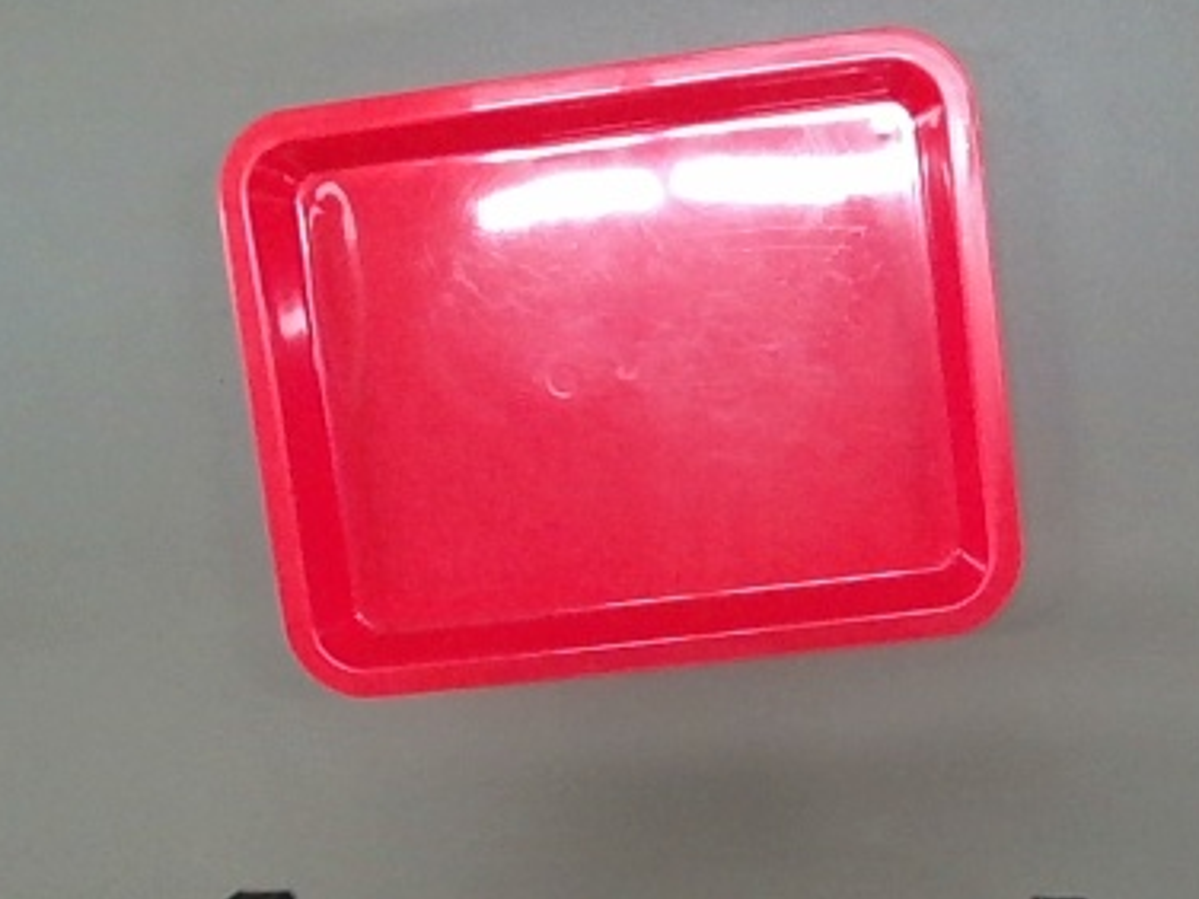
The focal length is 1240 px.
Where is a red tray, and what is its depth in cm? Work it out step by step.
Position in the image: (623, 349)
Opposite edges: (254, 407), (995, 322)
Apparent size = √((995 - 254)² + (407 - 322)²) = 746 px
Physical size ≈ 32.9 cm
Depth = focal length · physical size / apparent size = 1240 · 32.9 / 746 = 54.7 cm
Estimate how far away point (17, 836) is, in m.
0.602
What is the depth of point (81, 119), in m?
0.570
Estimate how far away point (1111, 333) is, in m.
0.560
